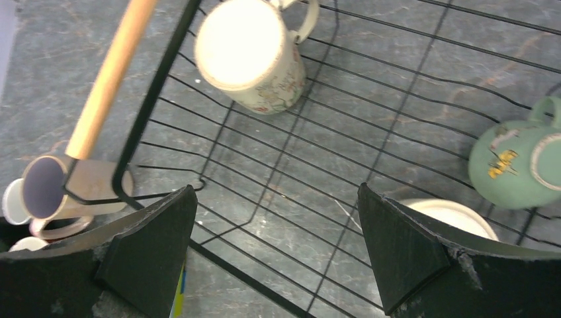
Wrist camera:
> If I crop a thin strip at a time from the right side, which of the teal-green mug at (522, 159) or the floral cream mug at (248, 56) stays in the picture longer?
The floral cream mug
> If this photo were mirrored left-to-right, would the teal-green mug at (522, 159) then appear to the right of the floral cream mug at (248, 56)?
No
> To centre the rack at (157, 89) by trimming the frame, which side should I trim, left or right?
Right
